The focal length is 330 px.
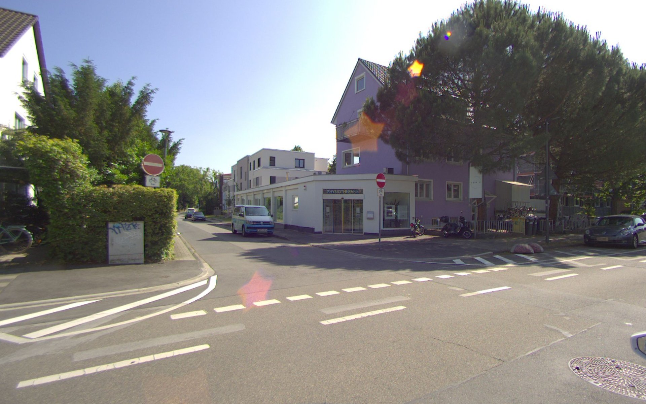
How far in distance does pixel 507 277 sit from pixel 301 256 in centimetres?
592

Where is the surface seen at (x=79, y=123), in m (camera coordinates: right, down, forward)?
(-7.88, -2.49, 10.59)

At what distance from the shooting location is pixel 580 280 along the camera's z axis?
7.04 meters

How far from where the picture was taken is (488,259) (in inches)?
398

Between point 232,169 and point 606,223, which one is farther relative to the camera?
point 232,169

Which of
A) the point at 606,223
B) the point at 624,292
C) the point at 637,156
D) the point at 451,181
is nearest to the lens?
the point at 624,292

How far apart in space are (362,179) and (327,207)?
2.83 m

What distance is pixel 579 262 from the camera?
31.4ft

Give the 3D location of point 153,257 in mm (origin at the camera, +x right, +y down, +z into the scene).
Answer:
(-4825, 1414, 9294)

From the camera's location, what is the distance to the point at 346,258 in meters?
10.3

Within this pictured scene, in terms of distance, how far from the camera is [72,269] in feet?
24.7

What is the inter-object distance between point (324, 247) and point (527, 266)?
7.21 metres

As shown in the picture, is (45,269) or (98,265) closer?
(45,269)

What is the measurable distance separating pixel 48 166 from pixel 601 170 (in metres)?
26.5

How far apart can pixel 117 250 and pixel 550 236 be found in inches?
767

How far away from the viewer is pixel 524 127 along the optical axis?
1637 centimetres

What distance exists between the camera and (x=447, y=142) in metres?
16.0

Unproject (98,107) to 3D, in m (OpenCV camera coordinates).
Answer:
(-7.92, -3.26, 11.57)

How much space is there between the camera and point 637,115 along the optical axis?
20.1m

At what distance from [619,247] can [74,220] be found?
19.2m

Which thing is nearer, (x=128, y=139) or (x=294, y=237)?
(x=128, y=139)

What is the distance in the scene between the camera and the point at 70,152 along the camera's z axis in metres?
8.17

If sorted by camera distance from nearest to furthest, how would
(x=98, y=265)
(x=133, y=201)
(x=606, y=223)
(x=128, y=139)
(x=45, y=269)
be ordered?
(x=45, y=269) → (x=98, y=265) → (x=133, y=201) → (x=128, y=139) → (x=606, y=223)
